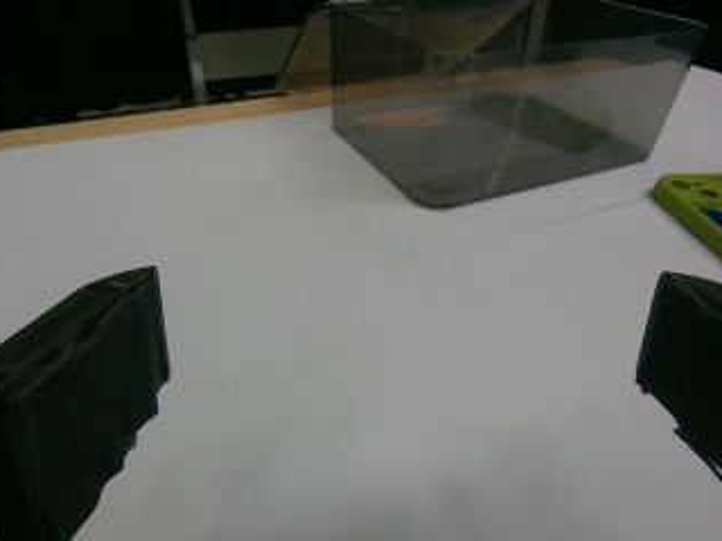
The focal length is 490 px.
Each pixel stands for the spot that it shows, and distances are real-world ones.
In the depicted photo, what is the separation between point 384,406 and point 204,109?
1.267ft

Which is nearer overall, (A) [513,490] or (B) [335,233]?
(A) [513,490]

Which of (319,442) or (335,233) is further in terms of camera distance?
(335,233)

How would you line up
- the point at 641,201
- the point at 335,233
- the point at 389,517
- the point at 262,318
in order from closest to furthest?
the point at 389,517, the point at 262,318, the point at 335,233, the point at 641,201

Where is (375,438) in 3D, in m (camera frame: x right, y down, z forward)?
(0.006, 0.066, 0.191)

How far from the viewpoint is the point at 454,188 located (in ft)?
1.04

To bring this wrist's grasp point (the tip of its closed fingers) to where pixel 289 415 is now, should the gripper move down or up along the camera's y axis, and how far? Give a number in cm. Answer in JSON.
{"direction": "down", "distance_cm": 5.1}

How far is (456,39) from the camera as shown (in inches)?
17.71

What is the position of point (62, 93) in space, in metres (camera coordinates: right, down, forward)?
(-0.897, -0.531, 1.451)

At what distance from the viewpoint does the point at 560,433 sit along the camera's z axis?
0.642 feet

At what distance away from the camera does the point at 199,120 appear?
45.8 centimetres

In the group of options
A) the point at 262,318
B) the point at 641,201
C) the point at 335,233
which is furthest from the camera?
the point at 641,201

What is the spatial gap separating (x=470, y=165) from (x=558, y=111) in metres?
0.07

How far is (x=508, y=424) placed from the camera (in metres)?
0.20

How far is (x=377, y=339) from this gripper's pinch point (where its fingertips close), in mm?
121

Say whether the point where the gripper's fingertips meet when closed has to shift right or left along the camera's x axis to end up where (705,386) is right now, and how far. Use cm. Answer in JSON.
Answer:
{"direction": "right", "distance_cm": 4.5}

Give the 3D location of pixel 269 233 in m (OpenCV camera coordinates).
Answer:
(-0.055, -0.023, 0.297)

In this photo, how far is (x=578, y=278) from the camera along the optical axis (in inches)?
10.78

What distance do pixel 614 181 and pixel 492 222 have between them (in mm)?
122

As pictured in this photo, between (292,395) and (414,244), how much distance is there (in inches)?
5.00

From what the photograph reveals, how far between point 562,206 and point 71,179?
34.2cm

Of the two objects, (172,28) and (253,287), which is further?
(172,28)

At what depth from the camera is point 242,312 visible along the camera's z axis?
243 mm

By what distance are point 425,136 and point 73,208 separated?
0.748ft

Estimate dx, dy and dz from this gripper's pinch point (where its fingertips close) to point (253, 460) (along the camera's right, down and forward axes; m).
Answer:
(-0.048, 0.063, 0.068)

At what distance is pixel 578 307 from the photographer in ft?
0.84

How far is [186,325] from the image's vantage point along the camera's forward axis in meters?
0.23
